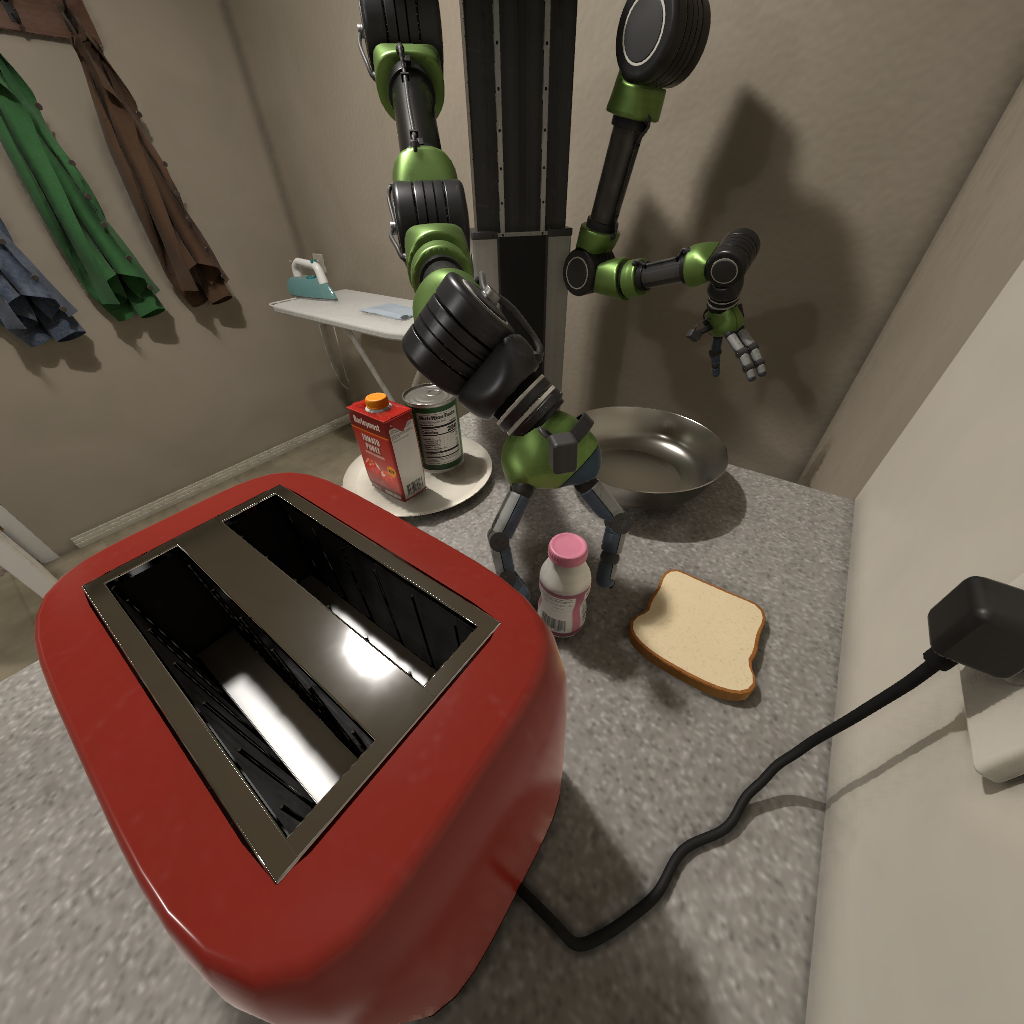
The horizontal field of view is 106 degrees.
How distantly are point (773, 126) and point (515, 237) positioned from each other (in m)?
0.626

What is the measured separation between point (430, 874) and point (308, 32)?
2.373 m

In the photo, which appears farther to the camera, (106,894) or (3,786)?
(3,786)

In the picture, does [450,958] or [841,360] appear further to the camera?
[841,360]

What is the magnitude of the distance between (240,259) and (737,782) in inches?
103.14

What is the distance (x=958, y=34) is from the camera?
0.696 metres

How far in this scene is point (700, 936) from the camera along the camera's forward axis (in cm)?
22.6

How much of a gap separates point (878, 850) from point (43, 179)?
95.46 inches

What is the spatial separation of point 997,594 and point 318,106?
7.787 ft

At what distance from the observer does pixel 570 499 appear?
54.1 cm

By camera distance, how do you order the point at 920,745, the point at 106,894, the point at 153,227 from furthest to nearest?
the point at 153,227 → the point at 106,894 → the point at 920,745

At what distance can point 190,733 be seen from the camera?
13.8 centimetres

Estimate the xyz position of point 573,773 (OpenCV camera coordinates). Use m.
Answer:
(0.046, 0.196, 0.290)

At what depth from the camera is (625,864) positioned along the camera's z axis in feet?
0.823

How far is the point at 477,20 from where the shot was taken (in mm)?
722

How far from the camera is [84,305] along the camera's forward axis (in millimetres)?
1547

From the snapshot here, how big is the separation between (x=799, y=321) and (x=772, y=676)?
1.094 metres

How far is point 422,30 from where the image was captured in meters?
0.590

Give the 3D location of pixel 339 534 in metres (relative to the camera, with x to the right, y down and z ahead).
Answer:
(-0.096, 0.013, 0.216)

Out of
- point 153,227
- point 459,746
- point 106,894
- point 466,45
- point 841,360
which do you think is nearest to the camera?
point 459,746

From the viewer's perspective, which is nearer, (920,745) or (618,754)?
(920,745)

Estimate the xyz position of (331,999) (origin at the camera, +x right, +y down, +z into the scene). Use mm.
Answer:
(-47, 126, 100)

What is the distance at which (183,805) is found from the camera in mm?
123
